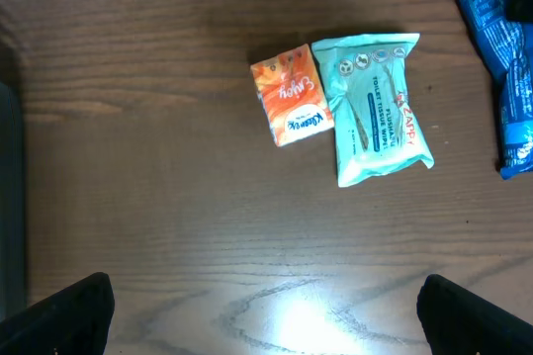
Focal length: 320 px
L/R of the orange packet w.r.t. gripper: Right
fingertip plane to the teal pack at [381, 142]: 174 millimetres
the teal pack side relative to gripper (left/right): Right
wrist frame vert delta from the gripper's centerline to the orange packet: Up 13 millimetres
camera depth of the orange packet: 270 millimetres
